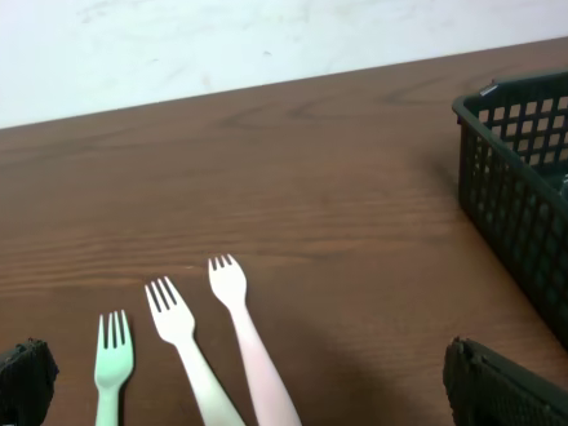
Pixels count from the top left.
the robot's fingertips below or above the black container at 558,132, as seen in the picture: below
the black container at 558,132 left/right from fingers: 24.5 centimeters right
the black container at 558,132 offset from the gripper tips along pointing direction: 25.0 centimeters
